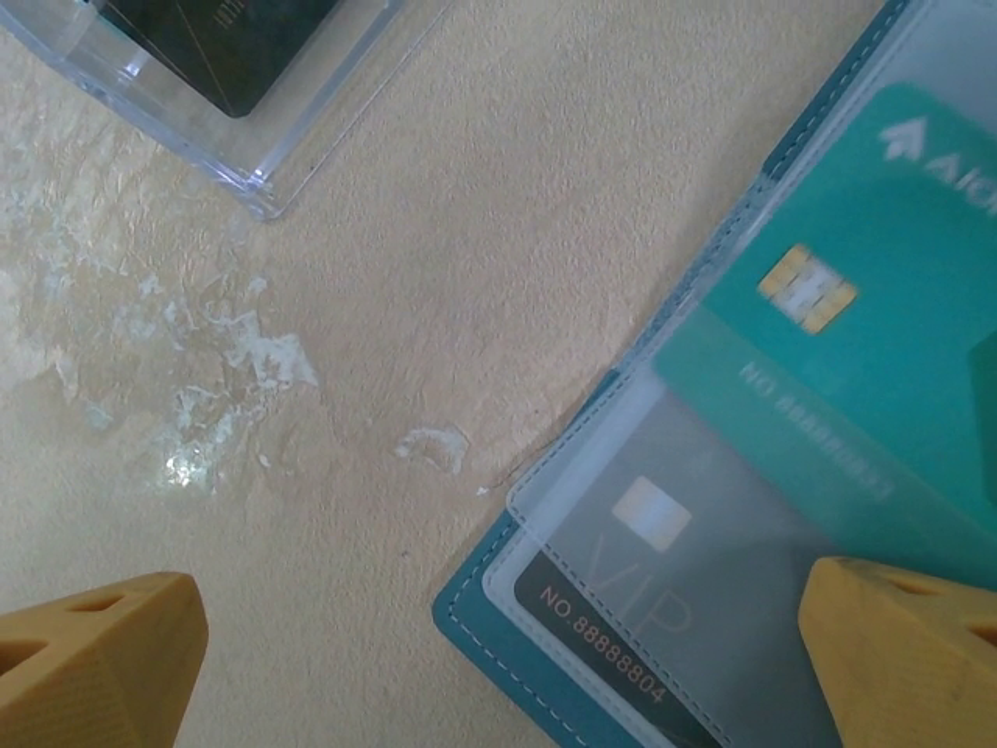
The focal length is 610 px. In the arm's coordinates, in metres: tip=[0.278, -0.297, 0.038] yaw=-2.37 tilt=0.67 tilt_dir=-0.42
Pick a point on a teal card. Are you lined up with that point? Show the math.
Teal card: pixel (873, 310)
Where the gripper would land, going straight down: (523, 574)
Error right in the image ≈ 0.055 m
Error up in the image ≈ 0.042 m
Image right, in the arm's axes = (cos(yaw), sin(yaw)) = (cos(-2.37), sin(-2.37)) = (-0.717, -0.697)
Image up, in the arm's axes = (-sin(yaw), cos(yaw)) = (0.697, -0.717)
Move = error right * image right + error up * image up = 0.055 * (-0.717, -0.697) + 0.042 * (0.697, -0.717) = (-0.010, -0.068) m
Target = tip + move = (0.278, -0.297) + (-0.010, -0.068) = (0.268, -0.365) m
Length of the move = sqrt((-0.010)^2 + (-0.068)^2) = 0.069 m
Lined up (within 0.02 m)? 0.069 >= 0.02, so no
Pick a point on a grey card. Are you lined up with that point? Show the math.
Grey card: pixel (655, 577)
Where the gripper would land, going straight down: (523, 574)
Error right in the image ≈ 0.023 m
Error up in the image ≈ 0.001 m
Image right, in the arm's axes = (cos(yaw), sin(yaw)) = (cos(-2.37), sin(-2.37)) = (-0.717, -0.697)
Image up, in the arm's axes = (-sin(yaw), cos(yaw)) = (0.697, -0.717)
Move = error right * image right + error up * image up = 0.023 * (-0.717, -0.697) + 0.001 * (0.697, -0.717) = (-0.016, -0.017) m
Target = tip + move = (0.278, -0.297) + (-0.016, -0.017) = (0.262, -0.314) m
Length of the move = sqrt((-0.016)^2 + (-0.017)^2) = 0.023 m
Lined up (within 0.02 m)? 0.023 >= 0.02, so no
